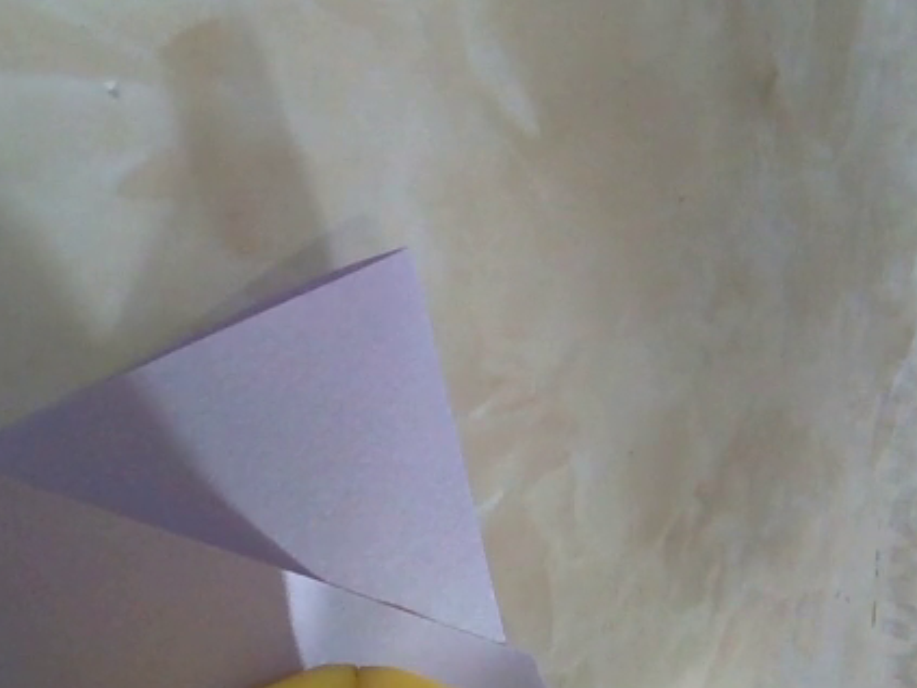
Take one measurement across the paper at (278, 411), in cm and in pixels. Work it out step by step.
Real size ~ 3.0 cm
Endpoints: (232, 548), (325, 277)
Size in pixels = sqrt((325 - 232)**2 + (548 - 277)**2) = 287 px
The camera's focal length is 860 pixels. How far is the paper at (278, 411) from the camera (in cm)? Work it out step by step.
Distance = focal length * real size / size in pixels = 860 * 3.0 / 287 = 9.0 cm
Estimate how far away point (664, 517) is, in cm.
14.9
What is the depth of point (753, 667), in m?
0.181
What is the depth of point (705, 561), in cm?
16.1
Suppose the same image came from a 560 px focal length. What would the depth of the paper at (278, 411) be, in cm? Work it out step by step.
Distance = focal length * real size / size in pixels = 560 * 3.0 / 287 = 5.9 cm
